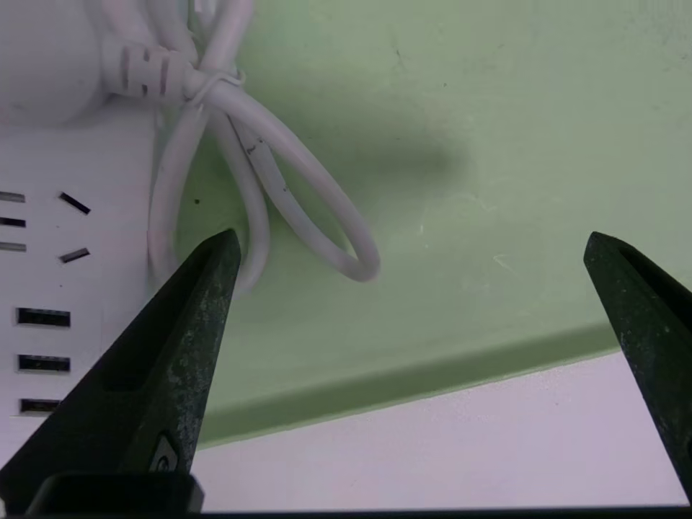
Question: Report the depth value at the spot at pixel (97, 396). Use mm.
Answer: 75 millimeters

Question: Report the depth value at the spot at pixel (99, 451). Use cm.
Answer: 6.6 centimeters

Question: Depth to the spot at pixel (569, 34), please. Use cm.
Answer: 15.1 centimeters

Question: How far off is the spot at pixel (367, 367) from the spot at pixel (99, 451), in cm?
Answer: 12.5 centimeters

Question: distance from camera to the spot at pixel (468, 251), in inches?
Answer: 6.8 inches

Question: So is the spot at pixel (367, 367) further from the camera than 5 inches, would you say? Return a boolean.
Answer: True

